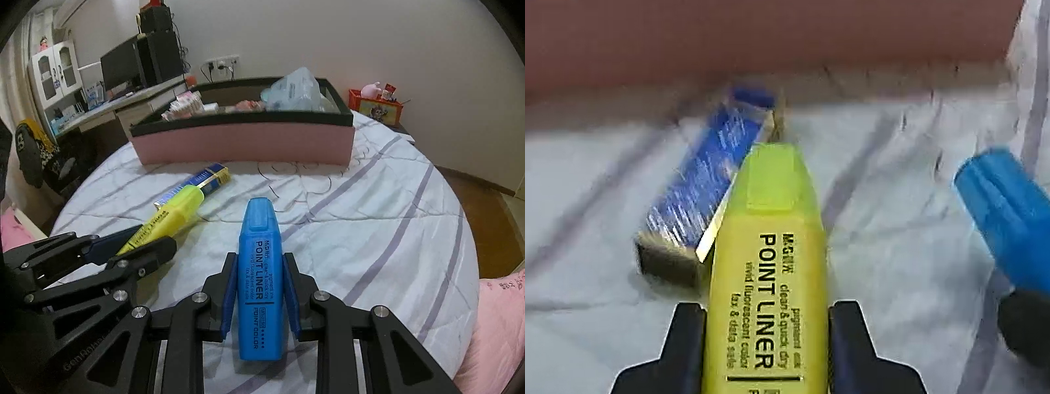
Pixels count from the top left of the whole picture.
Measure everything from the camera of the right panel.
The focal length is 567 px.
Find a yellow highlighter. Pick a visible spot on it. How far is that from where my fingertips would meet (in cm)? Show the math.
Where the fingertips would meet: at (760, 321), depth ≈ 13.1 cm
Yellow highlighter: at (764, 351), depth ≈ 10.8 cm
Forward = object depth − fingertip depth = 10.8 − 13.1 = -2.3 cm
Right of the fingertips ≈ 0.1 cm
Down from the fingertips ≈ 0.0 cm
Straight-line distance = √(forward² + right² + down²) = √((-2.3)² + 0.1² + 0.0²) = 2.3 cm
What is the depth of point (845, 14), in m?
0.221
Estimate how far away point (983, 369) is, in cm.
14.0
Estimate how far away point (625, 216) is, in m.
0.171
